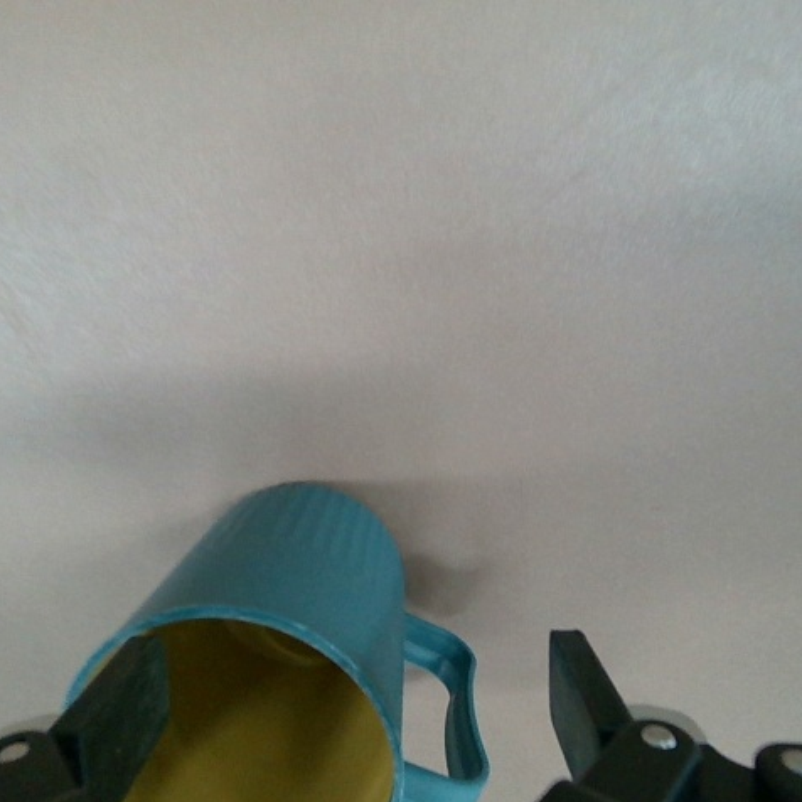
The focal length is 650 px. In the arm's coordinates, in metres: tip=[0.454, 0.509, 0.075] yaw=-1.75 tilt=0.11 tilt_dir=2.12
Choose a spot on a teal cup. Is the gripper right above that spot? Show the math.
Teal cup: pixel (299, 558)
Going straight down, the gripper lands at: (359, 640)
Gap right in the image ≈ -0.018 m
Gap up in the image ≈ 0.016 m
Image right, in the arm's axes = (cos(yaw), sin(yaw)) = (cos(-1.75), sin(-1.75)) = (-0.178, -0.984)
Image up, in the arm's axes = (-sin(yaw), cos(yaw)) = (0.984, -0.178)
Move = gap right × image right + gap up × image up = -0.018 × (-0.178, -0.984) + 0.016 × (0.984, -0.178) = (0.019, 0.015) m
New position = tip + move = (0.454, 0.509) + (0.019, 0.015) = (0.473, 0.524) m
Length of the move = √(0.019² + 0.015²) = 0.024 m
Lined up (within 0.02 m)? 0.024 ≥ 0.02, so no
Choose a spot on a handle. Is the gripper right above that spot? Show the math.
Handle: pixel (455, 710)
Going straight down, the gripper lands at: (359, 640)
Gap right in the image ≈ 0.025 m
Gap up in the image ≈ -0.042 m
Image right, in the arm's axes = (cos(yaw), sin(yaw)) = (cos(-1.75), sin(-1.75)) = (-0.178, -0.984)
Image up, in the arm's axes = (-sin(yaw), cos(yaw)) = (0.984, -0.178)
Move = gap right × image right + gap up × image up = 0.025 × (-0.178, -0.984) + (-0.042) × (0.984, -0.178) = (-0.046, -0.017) m
New position = tip + move = (0.454, 0.509) + (-0.046, -0.017) = (0.408, 0.492) m
Length of the move = √((-0.046)² + (-0.017)²) = 0.049 m
Lined up (within 0.02 m)? 0.049 ≥ 0.02, so no
